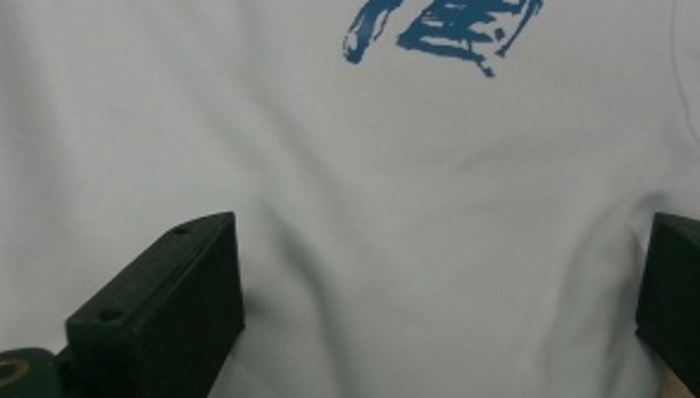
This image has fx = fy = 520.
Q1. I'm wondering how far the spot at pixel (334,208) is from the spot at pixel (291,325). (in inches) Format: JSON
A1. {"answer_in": 1.3}

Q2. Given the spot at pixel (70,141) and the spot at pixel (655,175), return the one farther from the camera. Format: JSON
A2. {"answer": "spot at pixel (70,141)"}

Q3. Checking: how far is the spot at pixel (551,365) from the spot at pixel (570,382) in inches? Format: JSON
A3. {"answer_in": 0.2}

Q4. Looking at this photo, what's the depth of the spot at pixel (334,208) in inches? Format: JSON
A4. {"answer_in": 5.2}

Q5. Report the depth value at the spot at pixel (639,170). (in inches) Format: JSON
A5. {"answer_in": 4.9}

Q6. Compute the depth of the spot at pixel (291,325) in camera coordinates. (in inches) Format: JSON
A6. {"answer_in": 4.5}

